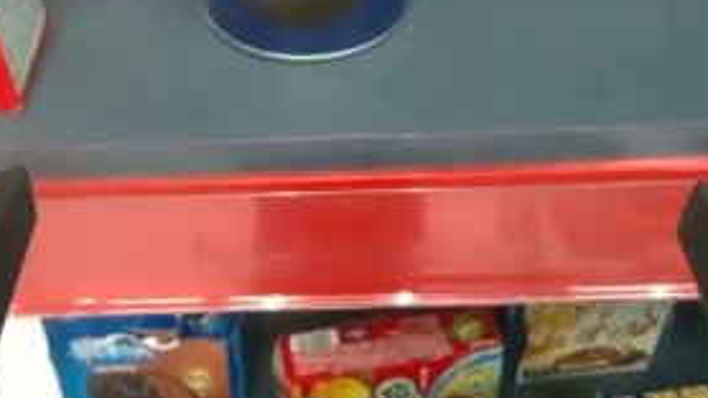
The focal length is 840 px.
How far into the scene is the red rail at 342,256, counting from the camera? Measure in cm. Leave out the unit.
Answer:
24.0
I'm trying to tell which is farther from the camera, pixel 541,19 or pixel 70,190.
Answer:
pixel 541,19
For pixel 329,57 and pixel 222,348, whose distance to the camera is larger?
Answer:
pixel 222,348
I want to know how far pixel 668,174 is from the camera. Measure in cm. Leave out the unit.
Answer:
23.8
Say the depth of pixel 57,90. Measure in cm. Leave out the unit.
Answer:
25.0
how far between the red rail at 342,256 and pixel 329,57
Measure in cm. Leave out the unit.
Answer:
6.3
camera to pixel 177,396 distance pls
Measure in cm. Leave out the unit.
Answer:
57.1
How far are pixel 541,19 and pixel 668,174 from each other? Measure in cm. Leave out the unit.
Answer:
6.7
